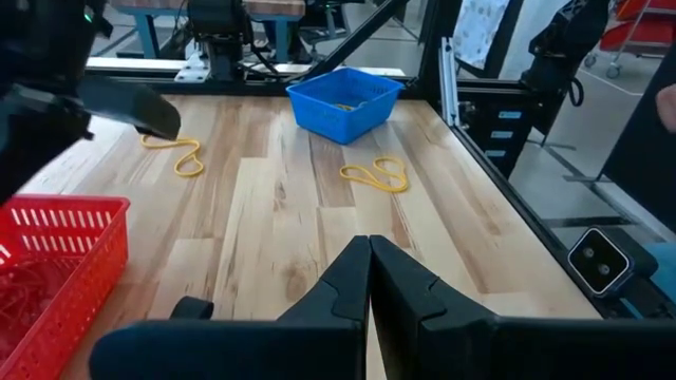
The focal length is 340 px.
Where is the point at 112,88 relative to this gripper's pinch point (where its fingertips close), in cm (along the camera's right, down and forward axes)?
(-12.9, -7.4, 6.7)

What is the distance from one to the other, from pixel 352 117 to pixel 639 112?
2.13 m

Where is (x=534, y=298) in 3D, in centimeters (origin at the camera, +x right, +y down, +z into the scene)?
(16.6, 9.0, 29.0)

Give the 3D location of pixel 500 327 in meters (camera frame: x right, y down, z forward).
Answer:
(0.017, 0.014, 0.036)

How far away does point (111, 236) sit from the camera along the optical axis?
0.812ft

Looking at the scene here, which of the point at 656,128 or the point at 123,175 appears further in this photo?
the point at 656,128

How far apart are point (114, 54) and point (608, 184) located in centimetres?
394.8

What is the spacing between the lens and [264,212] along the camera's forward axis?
1.158ft

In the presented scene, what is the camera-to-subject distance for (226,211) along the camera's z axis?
1.149 ft

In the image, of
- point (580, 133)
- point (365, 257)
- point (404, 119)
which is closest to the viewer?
point (365, 257)

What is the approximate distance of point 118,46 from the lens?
10.706 ft

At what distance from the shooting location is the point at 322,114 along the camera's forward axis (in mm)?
462

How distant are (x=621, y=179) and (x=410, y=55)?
6.923 ft

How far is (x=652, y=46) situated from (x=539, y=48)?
3.92 m

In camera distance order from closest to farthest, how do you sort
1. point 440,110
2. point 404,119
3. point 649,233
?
point 404,119 < point 440,110 < point 649,233

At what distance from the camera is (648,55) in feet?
11.25

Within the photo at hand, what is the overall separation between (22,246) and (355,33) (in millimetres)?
503

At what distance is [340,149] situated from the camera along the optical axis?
1.540 feet

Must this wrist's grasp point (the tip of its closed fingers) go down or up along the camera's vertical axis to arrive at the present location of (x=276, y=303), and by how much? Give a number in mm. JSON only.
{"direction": "down", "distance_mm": 68}

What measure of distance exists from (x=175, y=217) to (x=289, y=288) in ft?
0.47

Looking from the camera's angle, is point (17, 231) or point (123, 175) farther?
point (123, 175)

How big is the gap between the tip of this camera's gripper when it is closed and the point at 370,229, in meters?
0.24

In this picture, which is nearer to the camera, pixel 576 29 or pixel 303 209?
pixel 303 209

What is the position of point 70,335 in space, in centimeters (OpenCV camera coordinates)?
(-17.2, 9.1, 21.5)

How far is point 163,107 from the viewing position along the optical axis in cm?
20.0

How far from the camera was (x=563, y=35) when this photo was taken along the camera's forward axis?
595 millimetres

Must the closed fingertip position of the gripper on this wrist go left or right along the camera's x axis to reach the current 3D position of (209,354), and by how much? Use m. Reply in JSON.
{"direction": "left", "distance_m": 0.024}
